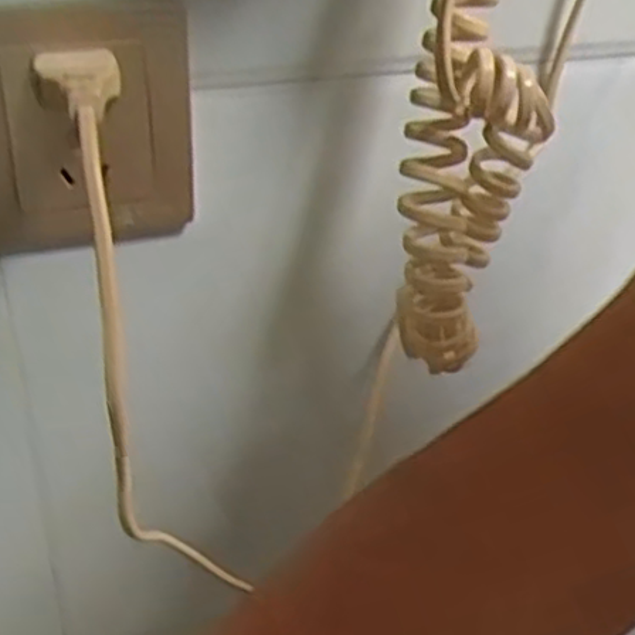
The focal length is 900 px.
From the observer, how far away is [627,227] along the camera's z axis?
18.94 inches

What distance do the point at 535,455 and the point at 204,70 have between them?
19.6 centimetres

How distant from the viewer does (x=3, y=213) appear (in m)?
0.354

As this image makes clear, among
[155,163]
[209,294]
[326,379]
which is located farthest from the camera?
[326,379]

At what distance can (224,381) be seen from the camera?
43.4 cm

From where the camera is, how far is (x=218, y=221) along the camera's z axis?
38.7 cm

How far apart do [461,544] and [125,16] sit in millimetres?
224

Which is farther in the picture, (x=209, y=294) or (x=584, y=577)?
(x=209, y=294)

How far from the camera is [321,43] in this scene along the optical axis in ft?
1.238

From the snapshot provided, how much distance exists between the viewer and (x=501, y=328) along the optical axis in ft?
1.606

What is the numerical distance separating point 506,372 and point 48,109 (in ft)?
0.930

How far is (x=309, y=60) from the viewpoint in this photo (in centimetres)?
37.6

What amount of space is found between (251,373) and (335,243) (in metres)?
0.077

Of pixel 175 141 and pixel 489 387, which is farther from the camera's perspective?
pixel 489 387

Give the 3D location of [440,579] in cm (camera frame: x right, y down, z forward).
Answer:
(4.2, 8.9, 30.3)

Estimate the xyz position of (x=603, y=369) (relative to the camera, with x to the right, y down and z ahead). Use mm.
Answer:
(97, 18, 306)

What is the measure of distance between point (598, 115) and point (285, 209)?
163 millimetres

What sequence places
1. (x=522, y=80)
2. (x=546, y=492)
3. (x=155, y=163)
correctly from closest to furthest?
(x=546, y=492) < (x=522, y=80) < (x=155, y=163)

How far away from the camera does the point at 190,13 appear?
348 mm

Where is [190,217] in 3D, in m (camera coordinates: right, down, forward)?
(-0.054, -0.042, 0.383)

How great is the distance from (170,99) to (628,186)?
0.243m

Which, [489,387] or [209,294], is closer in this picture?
[209,294]

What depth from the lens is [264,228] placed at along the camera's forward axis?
0.396 metres
